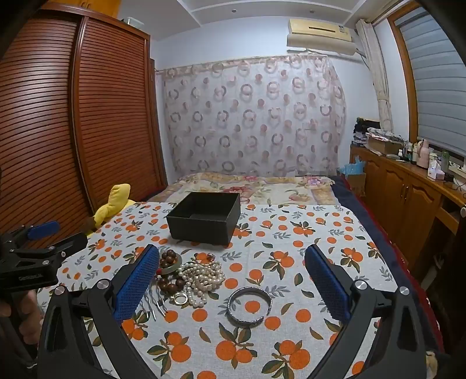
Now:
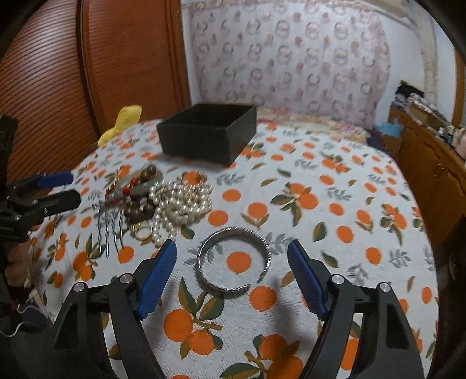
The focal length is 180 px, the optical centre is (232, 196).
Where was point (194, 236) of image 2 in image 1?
[219, 297]
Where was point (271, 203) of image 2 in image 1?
[263, 268]
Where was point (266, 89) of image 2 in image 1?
[234, 155]
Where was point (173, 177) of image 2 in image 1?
[188, 257]
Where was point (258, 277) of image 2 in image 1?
[266, 312]
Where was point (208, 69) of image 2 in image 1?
[179, 139]
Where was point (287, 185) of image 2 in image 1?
[272, 253]
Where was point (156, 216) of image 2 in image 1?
[188, 288]
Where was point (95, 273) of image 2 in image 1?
[147, 332]
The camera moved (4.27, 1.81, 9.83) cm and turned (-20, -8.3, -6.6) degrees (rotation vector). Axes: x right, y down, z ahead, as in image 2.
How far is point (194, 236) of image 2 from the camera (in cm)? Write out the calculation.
In image 1: (219, 297)
Lens distortion: too large to triangulate
Estimated depth ~ 16.8 cm
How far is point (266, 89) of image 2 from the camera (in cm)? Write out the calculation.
In image 1: (234, 155)
Lens distortion: too large to triangulate
Estimated depth ~ 177.8 cm
